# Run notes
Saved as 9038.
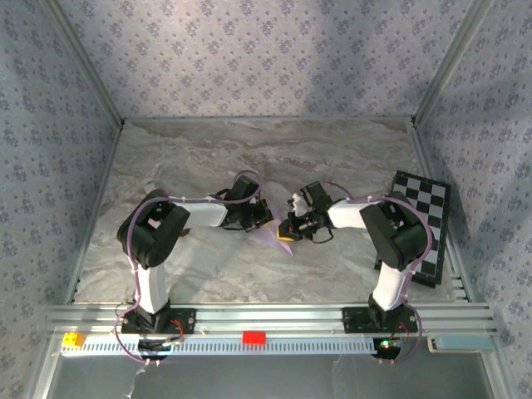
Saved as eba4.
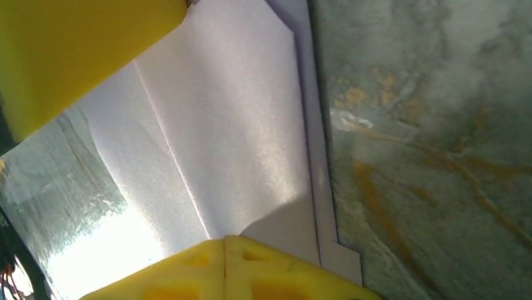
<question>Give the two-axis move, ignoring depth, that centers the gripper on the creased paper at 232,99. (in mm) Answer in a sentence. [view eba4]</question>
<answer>The offset is 1mm right and 41mm up.</answer>
